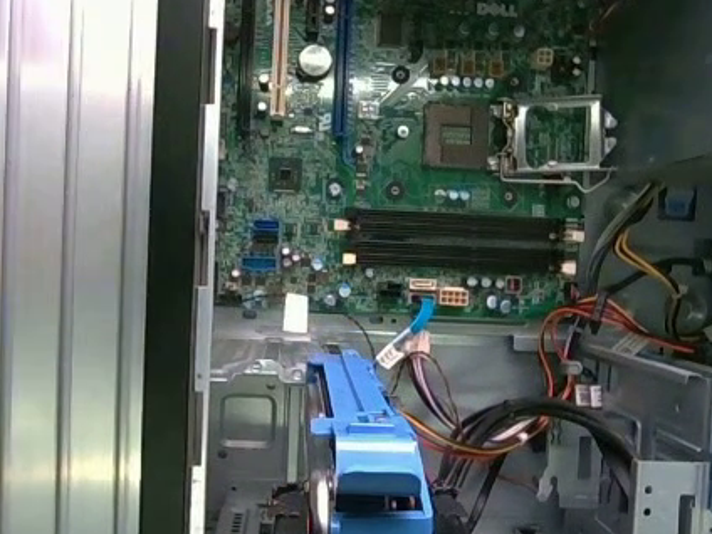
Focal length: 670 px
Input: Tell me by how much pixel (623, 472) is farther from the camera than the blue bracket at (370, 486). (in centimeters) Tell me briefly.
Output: 21.2 cm farther.
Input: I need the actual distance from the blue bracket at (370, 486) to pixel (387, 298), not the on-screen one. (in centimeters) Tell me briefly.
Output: Looks like 30.1 cm.
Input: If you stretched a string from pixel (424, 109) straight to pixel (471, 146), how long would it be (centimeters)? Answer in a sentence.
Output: My estimate is 3.9 cm.
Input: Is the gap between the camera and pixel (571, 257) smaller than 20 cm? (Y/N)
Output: N
